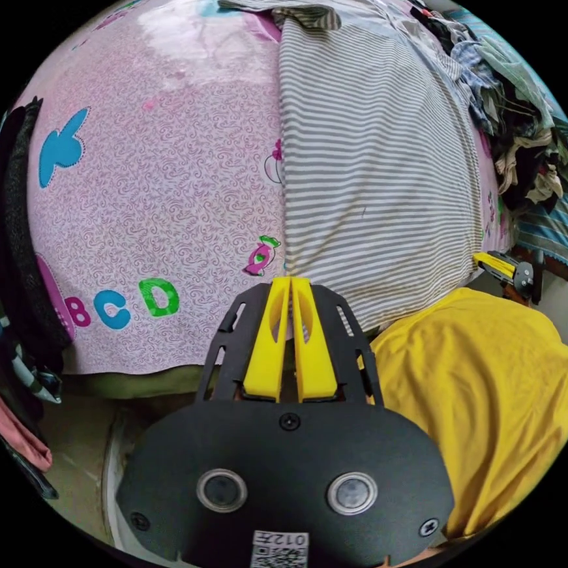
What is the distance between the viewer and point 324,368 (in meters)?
0.069

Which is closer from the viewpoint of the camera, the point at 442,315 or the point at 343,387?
the point at 343,387

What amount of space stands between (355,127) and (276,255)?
21.4 cm

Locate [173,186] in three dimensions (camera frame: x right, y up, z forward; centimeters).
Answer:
(-11.8, 10.3, 15.7)

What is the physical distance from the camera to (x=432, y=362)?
209mm

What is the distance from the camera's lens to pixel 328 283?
0.250m

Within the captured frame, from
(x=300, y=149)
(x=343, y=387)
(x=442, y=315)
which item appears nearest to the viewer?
(x=343, y=387)

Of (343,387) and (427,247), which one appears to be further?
(427,247)

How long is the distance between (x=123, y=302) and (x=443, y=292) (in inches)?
23.06

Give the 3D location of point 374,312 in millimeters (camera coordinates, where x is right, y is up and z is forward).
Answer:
(158, -49, 293)

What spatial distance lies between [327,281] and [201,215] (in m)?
0.179

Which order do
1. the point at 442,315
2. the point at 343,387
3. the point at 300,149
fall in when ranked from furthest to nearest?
1. the point at 442,315
2. the point at 300,149
3. the point at 343,387

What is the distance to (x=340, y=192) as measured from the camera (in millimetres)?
211

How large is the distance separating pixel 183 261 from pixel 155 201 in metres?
0.074

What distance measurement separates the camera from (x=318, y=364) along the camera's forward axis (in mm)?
71

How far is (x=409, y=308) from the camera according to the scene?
0.307m

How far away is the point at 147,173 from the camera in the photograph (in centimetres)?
14.3

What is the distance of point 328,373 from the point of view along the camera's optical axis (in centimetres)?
6.7

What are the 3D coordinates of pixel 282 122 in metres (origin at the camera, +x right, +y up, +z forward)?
(-0.002, 0.188, 0.163)

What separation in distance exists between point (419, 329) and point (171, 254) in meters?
0.399

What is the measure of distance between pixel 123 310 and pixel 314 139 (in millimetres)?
317

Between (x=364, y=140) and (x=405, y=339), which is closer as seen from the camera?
(x=364, y=140)

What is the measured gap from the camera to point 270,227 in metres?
0.205
